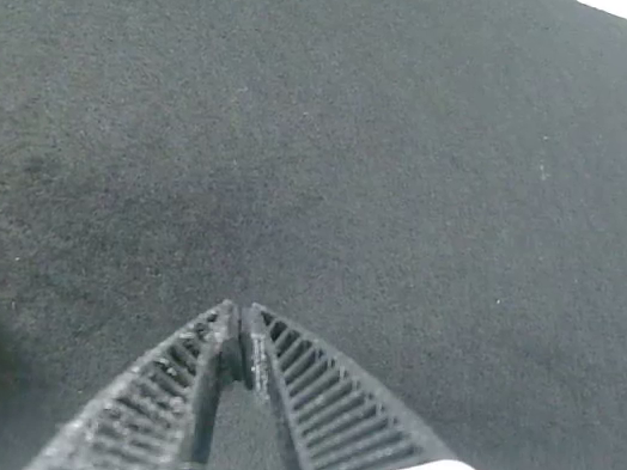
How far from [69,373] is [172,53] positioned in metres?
0.160

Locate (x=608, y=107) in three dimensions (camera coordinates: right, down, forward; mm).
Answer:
(176, -77, 340)

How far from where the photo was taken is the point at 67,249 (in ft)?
0.674

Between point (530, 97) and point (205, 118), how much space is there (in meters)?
0.190

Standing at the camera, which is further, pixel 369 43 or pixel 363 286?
pixel 369 43

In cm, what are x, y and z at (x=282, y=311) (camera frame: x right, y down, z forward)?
(-1.2, 3.1, 21.8)

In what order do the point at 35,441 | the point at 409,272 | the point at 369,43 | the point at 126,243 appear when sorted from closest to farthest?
the point at 35,441
the point at 126,243
the point at 409,272
the point at 369,43

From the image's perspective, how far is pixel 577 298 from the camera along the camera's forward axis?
265 millimetres

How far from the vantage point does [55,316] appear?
0.633ft

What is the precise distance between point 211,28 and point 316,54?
0.056 meters

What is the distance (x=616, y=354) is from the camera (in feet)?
0.841

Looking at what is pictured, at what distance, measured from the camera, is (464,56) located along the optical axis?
1.062 feet

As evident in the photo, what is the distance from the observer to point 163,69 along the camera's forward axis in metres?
0.259

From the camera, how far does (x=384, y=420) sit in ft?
0.312

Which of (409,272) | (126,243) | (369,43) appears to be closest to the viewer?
(126,243)

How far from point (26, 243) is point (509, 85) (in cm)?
26.7

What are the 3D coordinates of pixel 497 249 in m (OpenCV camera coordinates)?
(0.087, 0.007, 0.265)

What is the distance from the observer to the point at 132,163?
23.1 centimetres

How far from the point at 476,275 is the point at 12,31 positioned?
241 millimetres

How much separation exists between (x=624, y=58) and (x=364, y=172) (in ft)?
0.727

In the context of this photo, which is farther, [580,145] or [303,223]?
[580,145]

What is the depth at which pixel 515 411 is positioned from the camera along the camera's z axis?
0.746 ft

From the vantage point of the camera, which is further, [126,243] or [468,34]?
[468,34]
